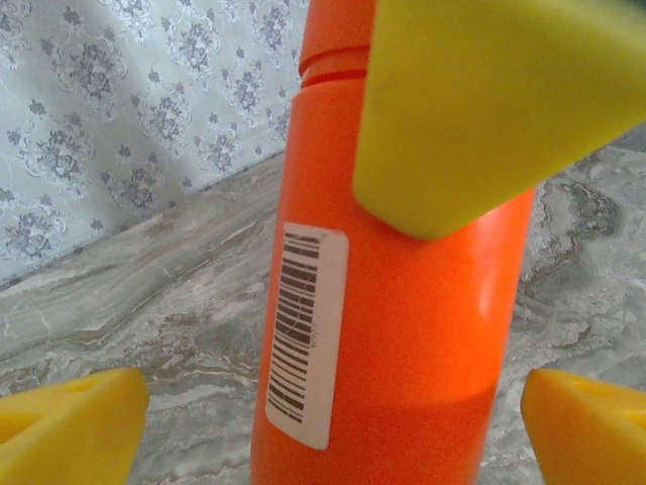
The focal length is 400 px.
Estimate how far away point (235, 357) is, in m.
0.302
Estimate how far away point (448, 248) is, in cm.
6.5
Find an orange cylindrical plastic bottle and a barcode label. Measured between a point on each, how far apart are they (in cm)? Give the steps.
Orange cylindrical plastic bottle: at (382, 403), depth ≈ 6.8 cm
Barcode label: at (308, 313), depth ≈ 7.2 cm
Difference across the image ≈ 2.0 cm
Depth difference = 7.2 - 6.8 = 0.4 cm
Distance = √(difference across the image² + depth difference²) = √(2.0² + 0.4²) = 2.0 cm
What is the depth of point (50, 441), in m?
0.061
